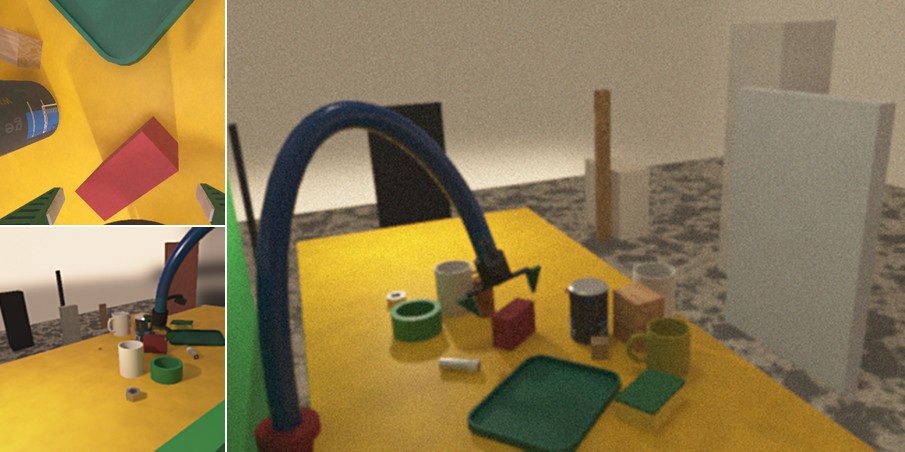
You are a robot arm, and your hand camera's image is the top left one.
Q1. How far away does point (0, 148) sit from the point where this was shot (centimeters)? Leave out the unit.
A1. 15.5

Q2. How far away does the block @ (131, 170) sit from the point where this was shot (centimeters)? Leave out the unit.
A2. 12.8

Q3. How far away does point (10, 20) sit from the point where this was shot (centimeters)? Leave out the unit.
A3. 22.6

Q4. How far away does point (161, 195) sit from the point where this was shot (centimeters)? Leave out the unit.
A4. 19.0

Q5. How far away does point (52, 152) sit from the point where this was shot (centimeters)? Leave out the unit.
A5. 24.0

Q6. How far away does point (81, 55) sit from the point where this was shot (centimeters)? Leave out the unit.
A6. 20.0

